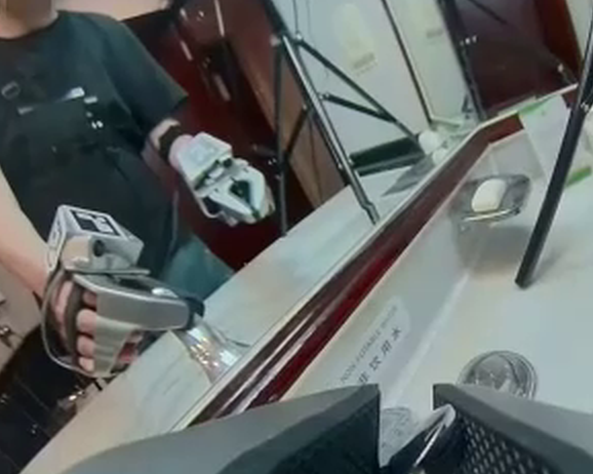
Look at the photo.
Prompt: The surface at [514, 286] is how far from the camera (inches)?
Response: It's 10.7 in away.

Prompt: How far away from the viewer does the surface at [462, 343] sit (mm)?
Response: Around 256 mm.

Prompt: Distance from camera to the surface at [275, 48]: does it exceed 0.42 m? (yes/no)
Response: yes

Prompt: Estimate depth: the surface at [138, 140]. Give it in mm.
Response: It's about 715 mm away.

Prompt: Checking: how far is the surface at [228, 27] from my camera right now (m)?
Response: Roughly 1.383 m from the viewpoint.

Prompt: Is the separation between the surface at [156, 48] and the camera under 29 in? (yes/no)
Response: no

